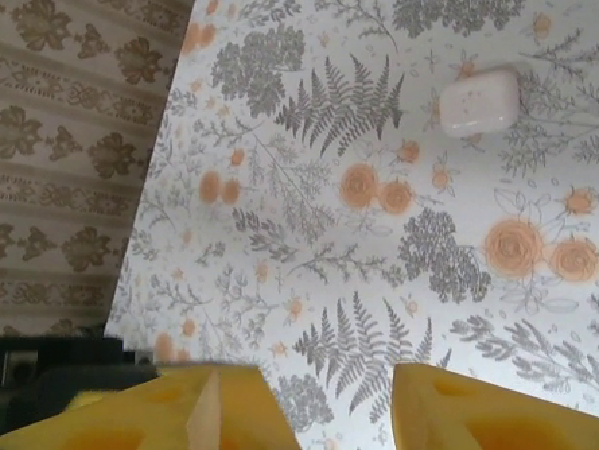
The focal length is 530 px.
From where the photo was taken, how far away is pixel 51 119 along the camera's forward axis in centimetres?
68.6

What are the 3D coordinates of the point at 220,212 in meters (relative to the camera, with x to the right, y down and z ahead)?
(-0.090, -0.015, 0.600)

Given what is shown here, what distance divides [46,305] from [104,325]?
3.99 inches

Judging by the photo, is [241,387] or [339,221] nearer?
[241,387]

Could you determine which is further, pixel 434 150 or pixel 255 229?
pixel 255 229

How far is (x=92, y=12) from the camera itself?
679mm

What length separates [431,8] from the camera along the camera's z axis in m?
0.439

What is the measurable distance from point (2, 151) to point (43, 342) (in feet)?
1.909

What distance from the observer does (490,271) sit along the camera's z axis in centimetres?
38.2

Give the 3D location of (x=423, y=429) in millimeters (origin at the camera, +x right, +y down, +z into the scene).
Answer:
(17, 29, 76)

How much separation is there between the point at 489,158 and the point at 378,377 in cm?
19.5

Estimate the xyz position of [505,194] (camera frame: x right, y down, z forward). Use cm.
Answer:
(14.9, -2.2, 38.0)

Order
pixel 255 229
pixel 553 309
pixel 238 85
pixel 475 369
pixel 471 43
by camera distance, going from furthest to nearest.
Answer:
pixel 238 85
pixel 255 229
pixel 471 43
pixel 475 369
pixel 553 309

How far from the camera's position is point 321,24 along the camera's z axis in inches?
20.69

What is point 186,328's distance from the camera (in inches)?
24.27

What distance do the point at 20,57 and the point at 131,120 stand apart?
0.169 metres

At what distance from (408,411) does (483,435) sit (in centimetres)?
1.3

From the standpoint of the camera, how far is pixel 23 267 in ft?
2.348

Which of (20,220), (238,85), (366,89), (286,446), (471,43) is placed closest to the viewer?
(286,446)

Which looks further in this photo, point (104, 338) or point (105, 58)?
point (105, 58)

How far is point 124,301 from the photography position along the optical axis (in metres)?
0.717

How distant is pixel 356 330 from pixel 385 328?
3.0 cm

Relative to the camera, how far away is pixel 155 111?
782 millimetres
